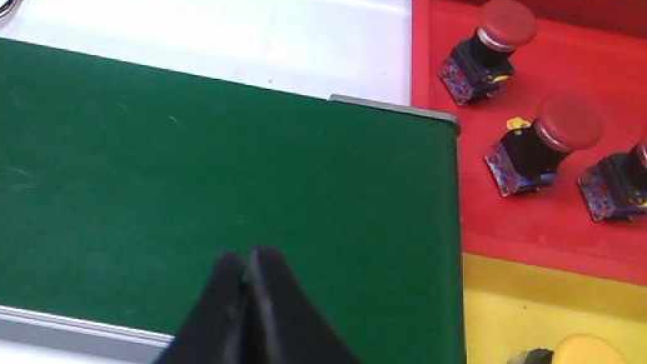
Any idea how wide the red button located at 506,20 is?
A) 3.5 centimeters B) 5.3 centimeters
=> A
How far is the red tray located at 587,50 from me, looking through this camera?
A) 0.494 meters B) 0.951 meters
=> A
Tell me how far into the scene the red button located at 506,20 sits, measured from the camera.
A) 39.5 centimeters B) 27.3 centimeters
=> A
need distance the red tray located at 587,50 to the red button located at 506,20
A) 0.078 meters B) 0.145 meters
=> B
